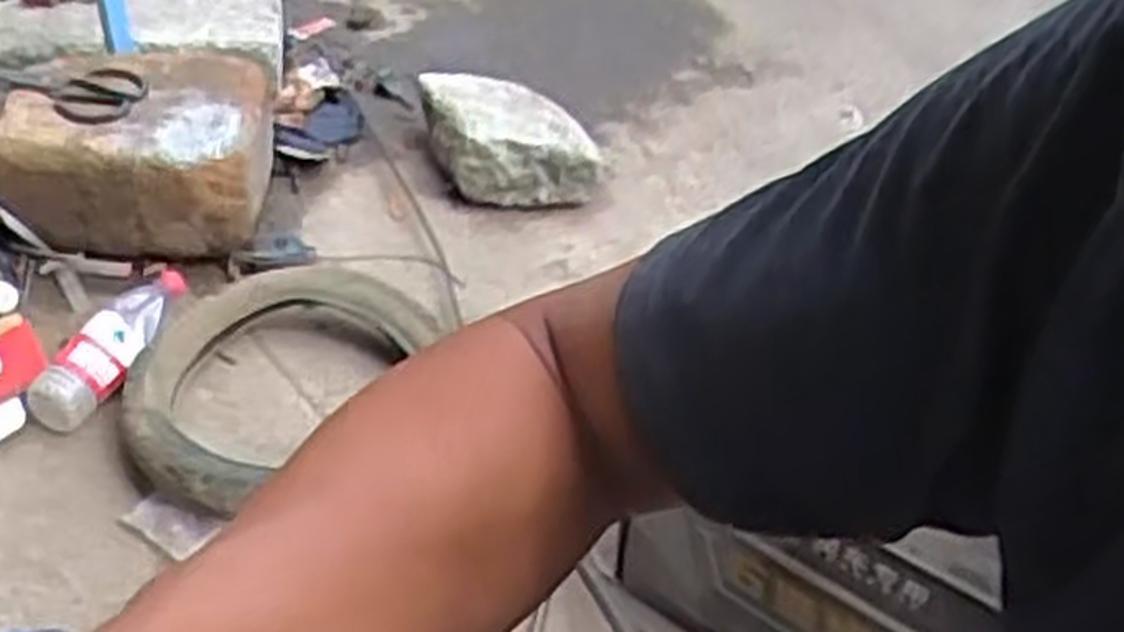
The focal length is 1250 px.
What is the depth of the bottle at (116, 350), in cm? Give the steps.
Edge pixels: (176, 270), (39, 425)
True span ≈ 23.2 cm
Span in pixels = √((176 − 39)² + (425 − 270)²) = 207 px
Distance from the camera = focal length × true span / span in pixels = 1250 × 23.2 / 207 = 140.1 cm
